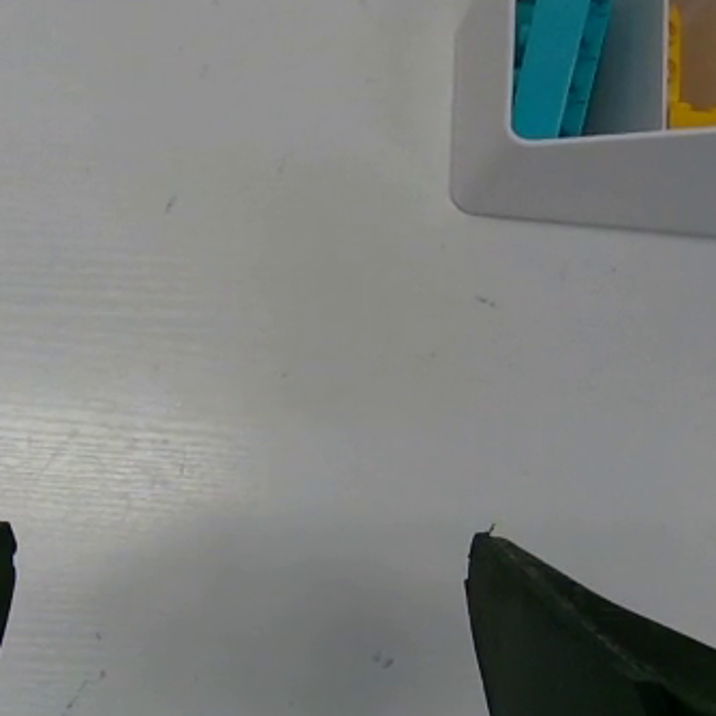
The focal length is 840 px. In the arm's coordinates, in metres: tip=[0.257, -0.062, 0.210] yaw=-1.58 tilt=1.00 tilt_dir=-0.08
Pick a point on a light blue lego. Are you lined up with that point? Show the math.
Light blue lego: at (565, 9)
Where the gripper would land if lowered straight down: (202, 548)
Gap right in the picture ≈ 0.122 m
Gap up in the picture ≈ 0.191 m
Picture right, in the arm's axes = (cos(yaw), sin(yaw)) = (cos(-1.58), sin(-1.58)) = (-0.009, -1.000)
Picture up, in the arm's axes = (-sin(yaw), cos(yaw)) = (1.000, -0.009)
Move = gap right × picture right + gap up × picture up = 0.122 × (-0.009, -1.000) + 0.191 × (1.000, -0.009) = (0.190, -0.124) m
New position = tip + move = (0.257, -0.062) + (0.190, -0.124) = (0.447, -0.186) m
Length of the move = √(0.190² + (-0.124)²) = 0.227 m
Lined up (within 0.02 m)? 0.227 ≥ 0.02, so no
